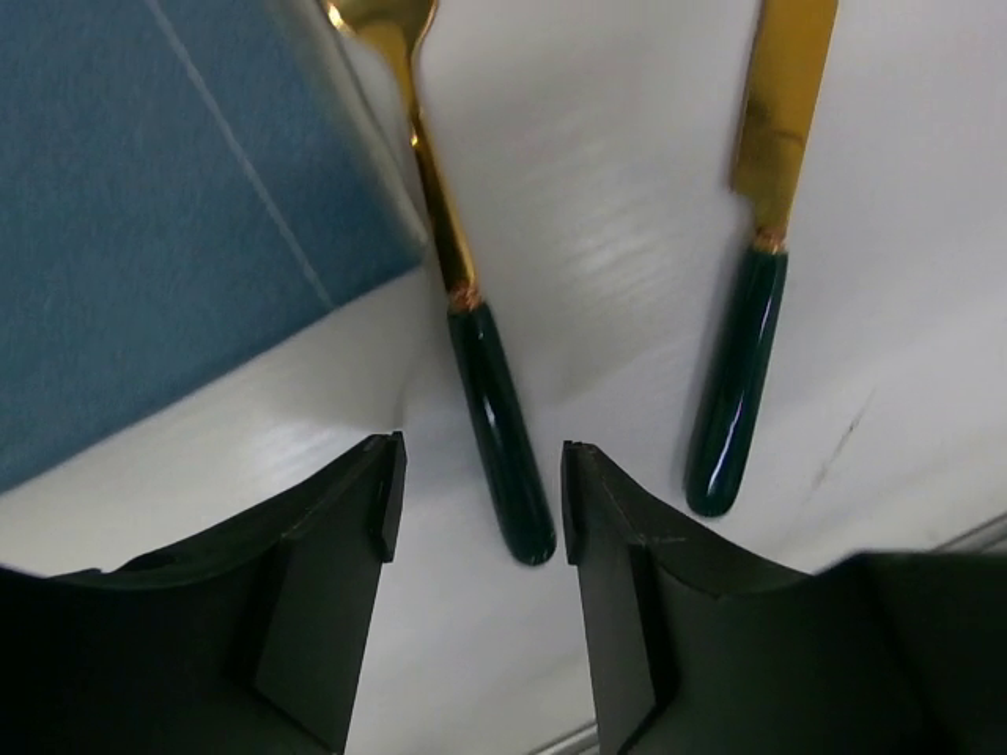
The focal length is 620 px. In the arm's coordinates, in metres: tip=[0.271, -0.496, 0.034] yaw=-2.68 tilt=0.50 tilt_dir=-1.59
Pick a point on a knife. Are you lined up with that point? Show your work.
Knife: at (740, 362)
Where the gripper would land: (470, 430)
Error right in the image ~ 0.072 m
Error up in the image ~ 0.014 m
Image right, in the arm's axes = (cos(yaw), sin(yaw)) = (cos(-2.68), sin(-2.68)) = (-0.895, -0.445)
Image up, in the arm's axes = (-sin(yaw), cos(yaw)) = (0.445, -0.895)
Move = error right * image right + error up * image up = 0.072 * (-0.895, -0.445) + 0.014 * (0.445, -0.895) = (-0.058, -0.045) m
Target = tip + move = (0.271, -0.496) + (-0.058, -0.045) = (0.213, -0.541) m
Length of the move = sqrt((-0.058)**2 + (-0.045)**2) = 0.073 m
Lined up (within 0.02 m)? 0.073 >= 0.02, so no
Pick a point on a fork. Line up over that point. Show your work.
Fork: at (497, 423)
Where the gripper would land: (470, 430)
Error right in the image ~ 0.007 m
Error up in the image ~ 0.003 m
Image right, in the arm's axes = (cos(yaw), sin(yaw)) = (cos(-2.68), sin(-2.68)) = (-0.895, -0.445)
Image up, in the arm's axes = (-sin(yaw), cos(yaw)) = (0.445, -0.895)
Move = error right * image right + error up * image up = 0.007 * (-0.895, -0.445) + 0.003 * (0.445, -0.895) = (-0.005, -0.006) m
Target = tip + move = (0.271, -0.496) + (-0.005, -0.006) = (0.266, -0.502) m
Length of the move = sqrt((-0.005)**2 + (-0.006)**2) = 0.008 m
Already lined up (within 0.02 m)? 0.008 < 0.02, so yes
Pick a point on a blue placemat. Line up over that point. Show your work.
Blue placemat: at (159, 205)
Where the gripper would land: (470, 430)
Error right in the image ~ -0.058 m
Error up in the image ~ 0.060 m
Image right, in the arm's axes = (cos(yaw), sin(yaw)) = (cos(-2.68), sin(-2.68)) = (-0.895, -0.445)
Image up, in the arm's axes = (-sin(yaw), cos(yaw)) = (0.445, -0.895)
Move = error right * image right + error up * image up = -0.058 * (-0.895, -0.445) + 0.060 * (0.445, -0.895) = (0.079, -0.028) m
Target = tip + move = (0.271, -0.496) + (0.079, -0.028) = (0.350, -0.524) m
Length of the move = sqrt(0.079**2 + (-0.028)**2) = 0.084 m
Already lined up (within 0.02 m)? 0.084 >= 0.02, so no
